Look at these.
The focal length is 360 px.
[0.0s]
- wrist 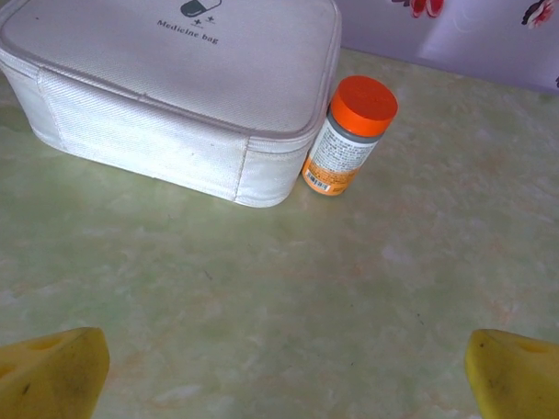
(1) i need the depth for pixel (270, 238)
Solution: Approx. 32.7 centimeters
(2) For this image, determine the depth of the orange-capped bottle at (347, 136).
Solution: Approx. 29.1 centimeters
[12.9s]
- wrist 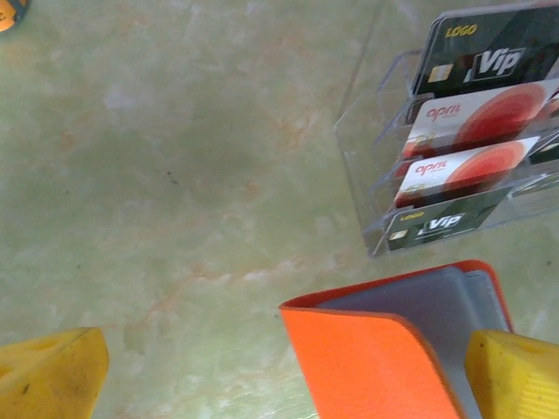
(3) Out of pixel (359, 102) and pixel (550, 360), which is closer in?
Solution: Pixel (550, 360)
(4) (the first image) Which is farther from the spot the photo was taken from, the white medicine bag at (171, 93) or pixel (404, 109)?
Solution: Pixel (404, 109)
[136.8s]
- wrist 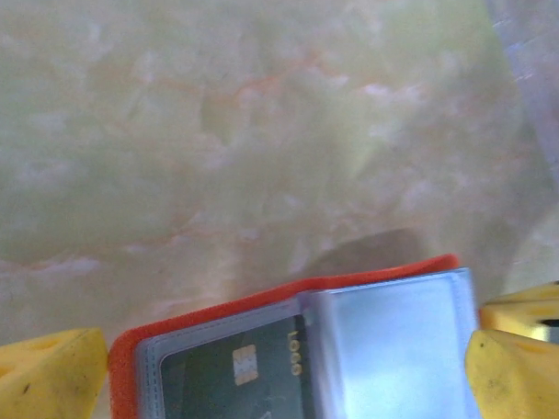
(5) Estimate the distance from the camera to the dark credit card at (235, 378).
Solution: Approx. 11.2 centimeters
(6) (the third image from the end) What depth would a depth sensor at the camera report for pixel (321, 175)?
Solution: Approx. 33.9 centimeters
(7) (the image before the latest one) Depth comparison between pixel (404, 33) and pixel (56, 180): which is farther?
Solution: Pixel (404, 33)
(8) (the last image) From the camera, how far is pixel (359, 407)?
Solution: Approx. 13.1 centimeters
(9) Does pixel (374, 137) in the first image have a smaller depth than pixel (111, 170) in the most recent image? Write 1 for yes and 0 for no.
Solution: 0
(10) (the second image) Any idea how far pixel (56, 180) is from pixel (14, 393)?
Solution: Approx. 19.5 centimeters
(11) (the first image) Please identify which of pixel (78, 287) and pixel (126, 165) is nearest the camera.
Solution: Pixel (78, 287)
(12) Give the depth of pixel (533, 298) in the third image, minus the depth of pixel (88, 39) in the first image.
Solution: -11.0 centimeters
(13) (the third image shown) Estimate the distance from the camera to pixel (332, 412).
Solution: Approx. 12.8 centimeters
